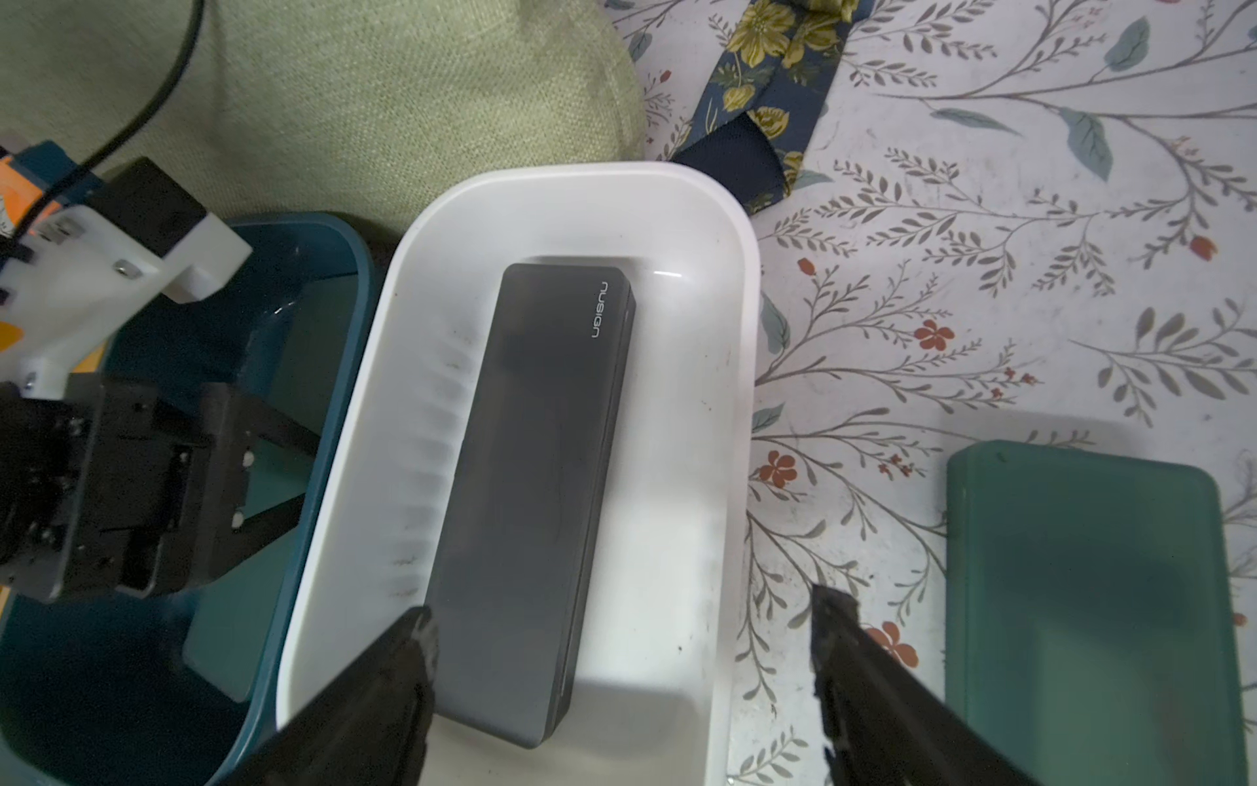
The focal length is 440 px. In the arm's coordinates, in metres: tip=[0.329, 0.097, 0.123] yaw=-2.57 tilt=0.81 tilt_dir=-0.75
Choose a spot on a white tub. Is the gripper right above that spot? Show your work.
White tub: at (577, 198)
Where the gripper would land: (686, 586)
Offset right in the image ≈ -0.036 m
Offset up in the image ≈ 0.156 m
Image right, in the arm's axes = (cos(yaw), sin(yaw)) = (cos(-2.57), sin(-2.57)) = (-0.841, -0.541)
Image up, in the arm's axes = (-sin(yaw), cos(yaw)) = (0.541, -0.841)
Move = offset right × image right + offset up × image up = -0.036 × (-0.841, -0.541) + 0.156 × (0.541, -0.841) = (0.115, -0.112) m
Goal = tip + move = (0.329, 0.097) + (0.115, -0.112) = (0.444, -0.015) m
Length of the move = √(0.115² + (-0.112)²) = 0.161 m
Lined up (within 0.02 m)? 0.161 ≥ 0.02, so no
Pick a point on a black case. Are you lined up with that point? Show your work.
Black case: at (536, 475)
Where the gripper would land: (686, 586)
Offset right in the image ≈ -0.063 m
Offset up in the image ≈ 0.044 m
Image right, in the arm's axes = (cos(yaw), sin(yaw)) = (cos(-2.57), sin(-2.57)) = (-0.841, -0.541)
Image up, in the arm's axes = (-sin(yaw), cos(yaw)) = (0.541, -0.841)
Move = offset right × image right + offset up × image up = -0.063 × (-0.841, -0.541) + 0.044 × (0.541, -0.841) = (0.077, -0.003) m
Goal = tip + move = (0.329, 0.097) + (0.077, -0.003) = (0.406, 0.094) m
Length of the move = √(0.077² + (-0.003)²) = 0.077 m
Lined up (within 0.02 m)? 0.077 ≥ 0.02, so no
